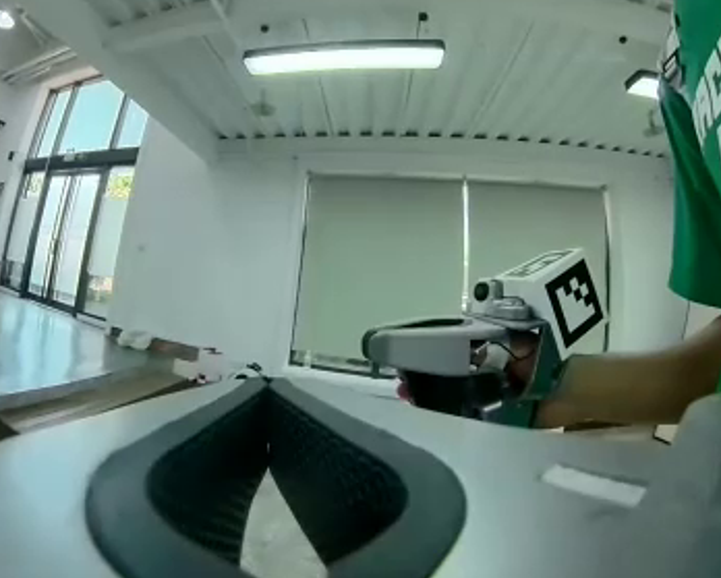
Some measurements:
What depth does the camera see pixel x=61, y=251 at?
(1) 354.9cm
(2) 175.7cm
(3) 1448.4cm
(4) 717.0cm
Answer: 1
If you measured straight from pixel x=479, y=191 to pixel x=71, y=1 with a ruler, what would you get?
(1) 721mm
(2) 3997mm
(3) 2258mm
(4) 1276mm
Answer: 2
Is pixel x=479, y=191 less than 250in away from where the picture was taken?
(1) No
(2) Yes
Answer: 2
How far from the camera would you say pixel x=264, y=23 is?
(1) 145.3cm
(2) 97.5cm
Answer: 1
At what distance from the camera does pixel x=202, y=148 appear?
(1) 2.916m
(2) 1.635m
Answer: 1
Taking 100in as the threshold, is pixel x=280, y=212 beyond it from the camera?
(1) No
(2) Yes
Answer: 2
